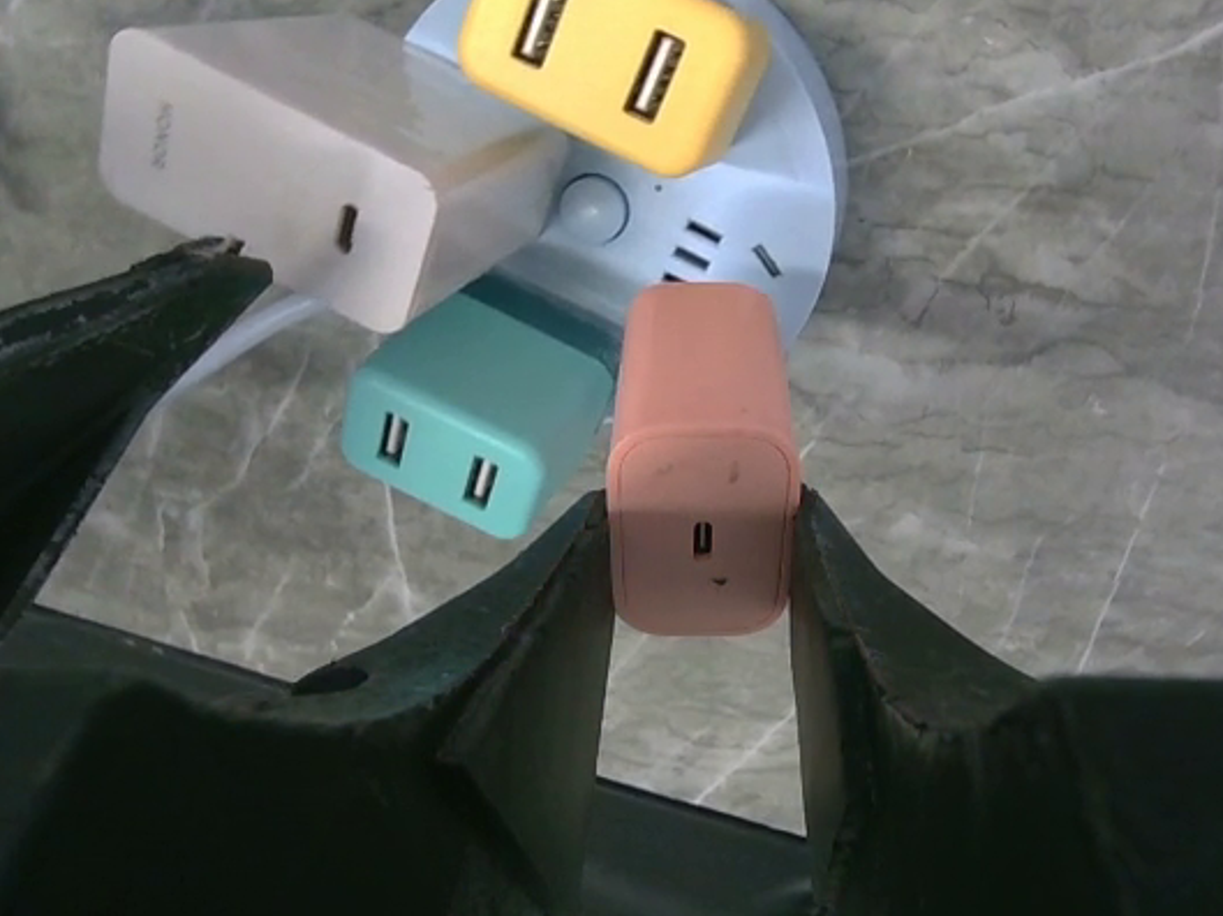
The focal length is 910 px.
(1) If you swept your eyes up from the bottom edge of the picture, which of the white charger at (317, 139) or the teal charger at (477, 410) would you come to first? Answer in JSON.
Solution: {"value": "the teal charger"}
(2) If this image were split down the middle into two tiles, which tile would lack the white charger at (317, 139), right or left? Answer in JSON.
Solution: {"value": "right"}
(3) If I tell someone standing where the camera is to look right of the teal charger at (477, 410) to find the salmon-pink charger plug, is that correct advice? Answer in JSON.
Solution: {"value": "yes"}
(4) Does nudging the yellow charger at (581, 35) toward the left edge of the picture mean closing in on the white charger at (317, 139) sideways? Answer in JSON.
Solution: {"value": "yes"}
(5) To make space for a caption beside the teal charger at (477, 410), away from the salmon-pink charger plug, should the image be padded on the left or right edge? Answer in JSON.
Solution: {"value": "left"}
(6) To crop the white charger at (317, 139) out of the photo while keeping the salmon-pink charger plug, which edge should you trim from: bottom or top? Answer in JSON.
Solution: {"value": "top"}
